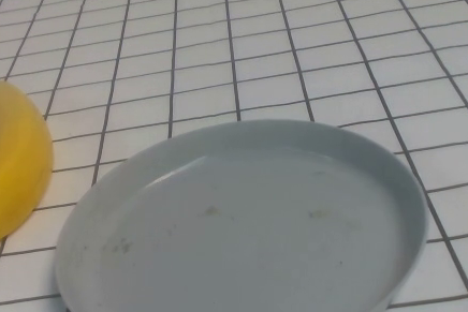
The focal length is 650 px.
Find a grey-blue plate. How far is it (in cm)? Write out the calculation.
Position in the image: (239, 240)
Edge pixels: (57, 247), (422, 247)
Apparent span = 422 - 57 = 365 px
Real span ≈ 19.1 cm
Distance = focal length · real span / apparent span = 650 · 19.1 / 365 = 34.0 cm
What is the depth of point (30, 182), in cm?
40.4
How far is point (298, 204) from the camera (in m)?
0.371
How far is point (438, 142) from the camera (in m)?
0.398
